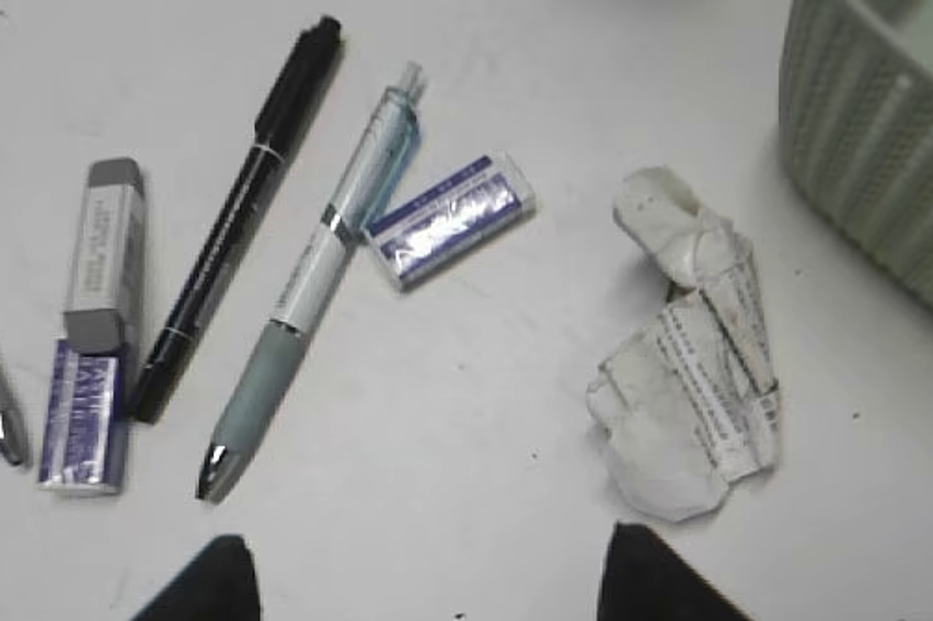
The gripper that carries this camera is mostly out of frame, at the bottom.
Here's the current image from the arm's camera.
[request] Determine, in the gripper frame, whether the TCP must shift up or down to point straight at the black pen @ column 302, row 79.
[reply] Move up.
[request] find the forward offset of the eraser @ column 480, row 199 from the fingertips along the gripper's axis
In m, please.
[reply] 0.167 m ahead.
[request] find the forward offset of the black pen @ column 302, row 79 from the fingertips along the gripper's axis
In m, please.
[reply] 0.197 m ahead.
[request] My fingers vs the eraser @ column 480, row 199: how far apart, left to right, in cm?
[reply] Roughly 1.7 cm to the right.
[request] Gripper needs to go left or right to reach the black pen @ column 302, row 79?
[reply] From what I can see, left.
